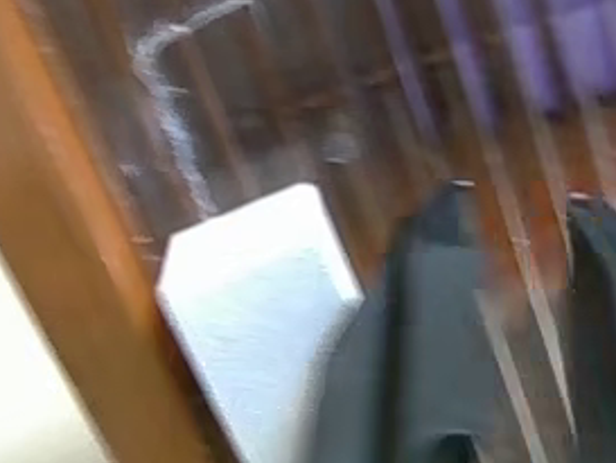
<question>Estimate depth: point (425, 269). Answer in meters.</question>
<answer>0.089 meters</answer>
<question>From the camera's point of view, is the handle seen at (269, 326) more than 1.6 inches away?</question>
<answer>yes</answer>
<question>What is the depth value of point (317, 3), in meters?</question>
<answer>0.124 meters</answer>
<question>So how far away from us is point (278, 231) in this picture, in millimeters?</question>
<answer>97 millimeters</answer>
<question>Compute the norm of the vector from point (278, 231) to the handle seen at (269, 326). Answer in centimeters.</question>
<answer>1.0 centimeters</answer>
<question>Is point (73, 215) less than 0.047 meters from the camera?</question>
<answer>no</answer>
